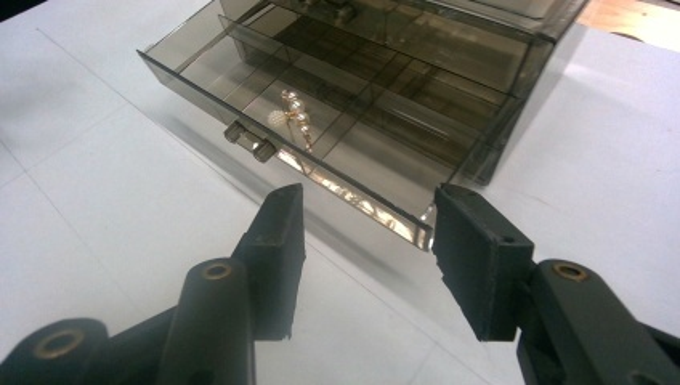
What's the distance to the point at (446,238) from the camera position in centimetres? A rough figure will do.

The point at (446,238) sits about 10 cm away.

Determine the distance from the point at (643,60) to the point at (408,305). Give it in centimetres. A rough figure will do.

I get 27 cm.

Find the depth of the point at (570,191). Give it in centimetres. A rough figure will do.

Around 21 cm.

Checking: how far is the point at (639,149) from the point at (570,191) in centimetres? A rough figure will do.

roughly 6 cm

